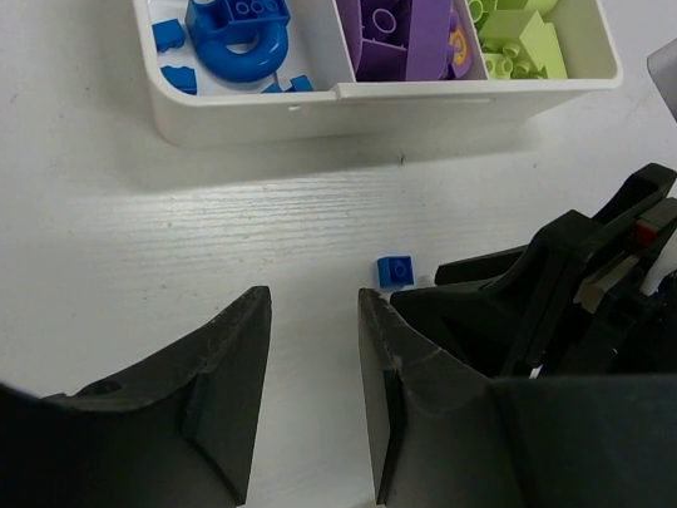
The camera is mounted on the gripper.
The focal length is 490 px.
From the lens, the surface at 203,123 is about 20 centimetres away.
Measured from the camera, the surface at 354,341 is 25 centimetres away.
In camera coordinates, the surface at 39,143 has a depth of 20 centimetres.
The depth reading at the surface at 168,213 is 22 centimetres.
